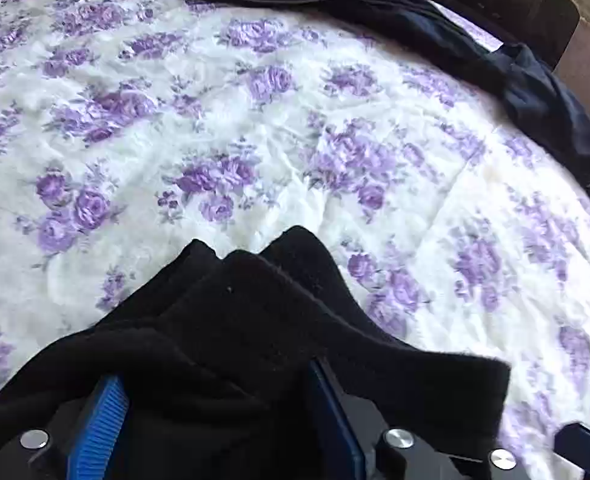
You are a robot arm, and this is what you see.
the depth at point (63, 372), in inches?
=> 3.9 in.
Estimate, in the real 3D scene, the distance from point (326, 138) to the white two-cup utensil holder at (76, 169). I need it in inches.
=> I can't answer that: there isn't a white two-cup utensil holder in the photo.
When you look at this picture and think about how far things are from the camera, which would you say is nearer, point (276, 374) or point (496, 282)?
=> The nearer one is point (276, 374).
